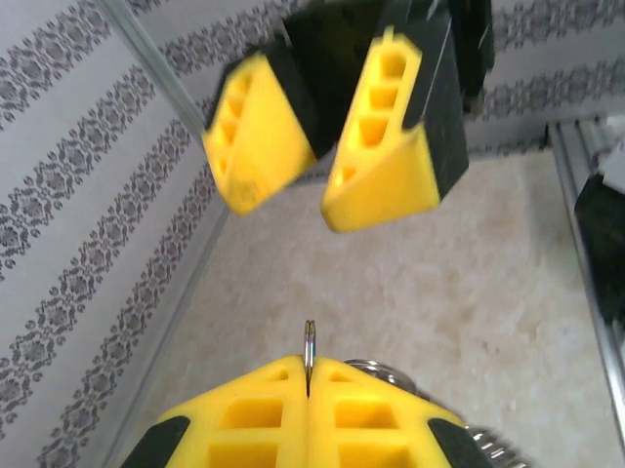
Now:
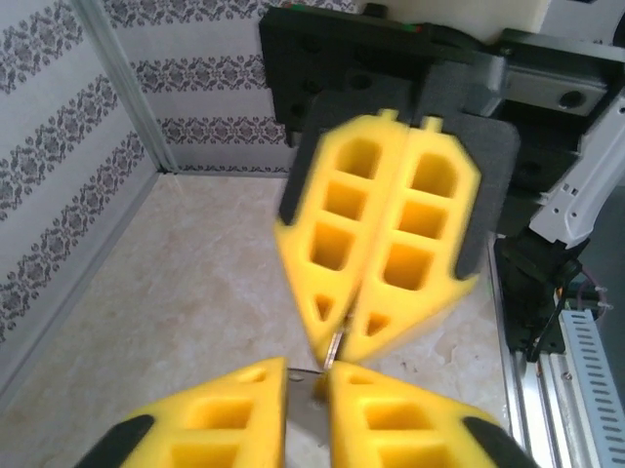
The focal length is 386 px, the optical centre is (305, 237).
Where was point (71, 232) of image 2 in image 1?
[169, 258]
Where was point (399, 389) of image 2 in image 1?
on the gripper
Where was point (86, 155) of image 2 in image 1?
[172, 190]
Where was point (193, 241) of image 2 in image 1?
[271, 251]
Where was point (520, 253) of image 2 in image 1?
[595, 215]
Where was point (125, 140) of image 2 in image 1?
[202, 171]
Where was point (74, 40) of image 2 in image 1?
[149, 95]
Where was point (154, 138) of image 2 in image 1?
hidden
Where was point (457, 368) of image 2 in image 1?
[543, 344]
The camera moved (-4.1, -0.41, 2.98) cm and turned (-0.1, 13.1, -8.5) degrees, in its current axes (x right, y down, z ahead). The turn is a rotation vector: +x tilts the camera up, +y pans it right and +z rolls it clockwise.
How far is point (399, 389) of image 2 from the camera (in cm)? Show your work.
Same point in image 1: it moves with the camera, so can't triangulate
Depth by eye ≈ 7.4 cm
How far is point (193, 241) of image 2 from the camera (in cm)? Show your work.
Same point in image 1: (271, 251)
Lens distortion: small
Without the rotation = (271, 251) rotated by (0.1, -13.1, 8.5) degrees = (177, 239)
Parallax in x = 177 - 193 = -16 px
Pixels from centre = 177 - 305 = -128 px
Depth = (focal length × move right - pixels from centre × move ahead) / parallax = (386 × (-4.1) - (-128) × 2.98) / (-16) = (-1582.6 - (-381.44)) / (-16) = -1201.16 / (-16) = 75.1 cm
